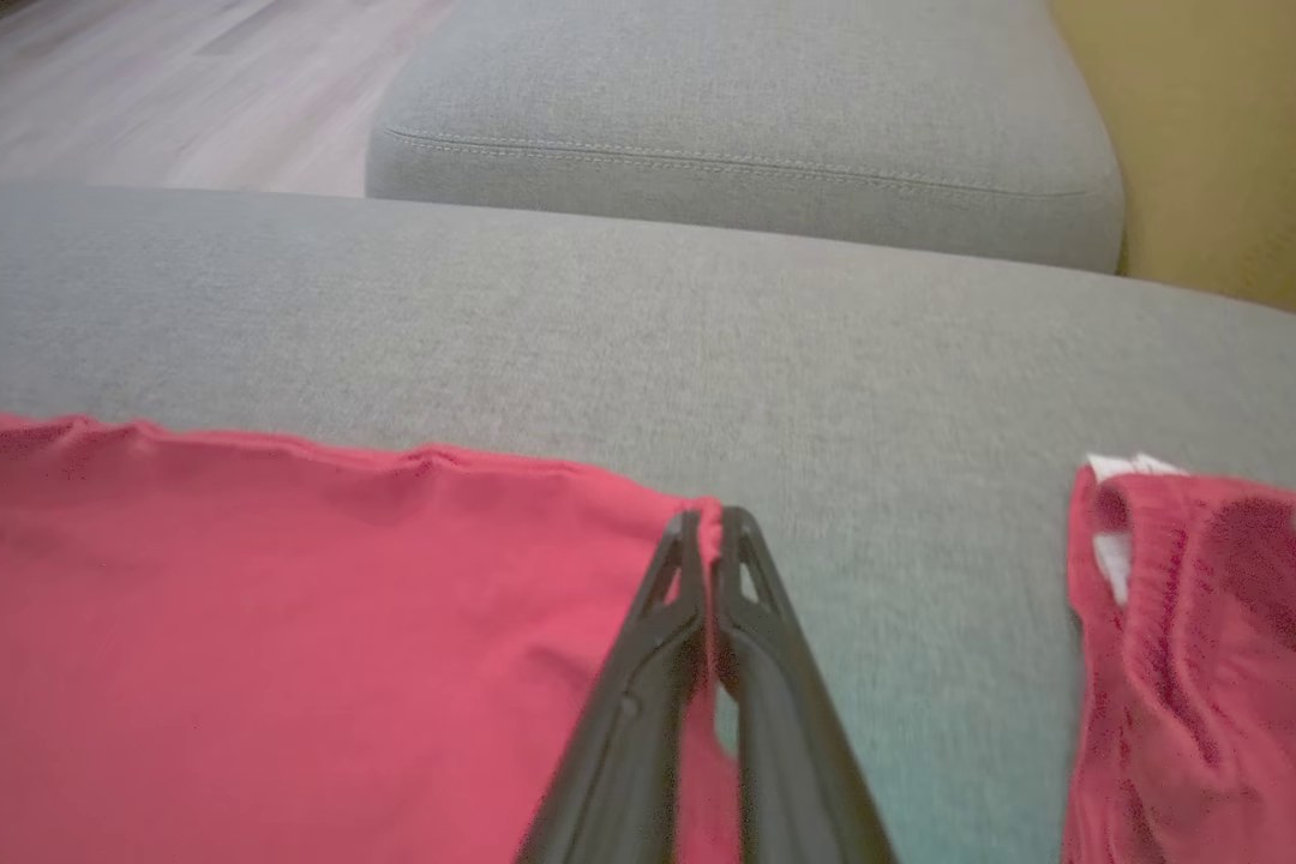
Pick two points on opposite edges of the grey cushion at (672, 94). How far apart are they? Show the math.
Real size ≈ 50.1 cm
Edges: (406, 67), (1107, 139)
Size in pixels = √((1107 - 406)² + (139 - 67)²) = 705 px
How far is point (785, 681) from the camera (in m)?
0.07
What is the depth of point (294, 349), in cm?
20.6
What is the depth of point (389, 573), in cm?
15.0
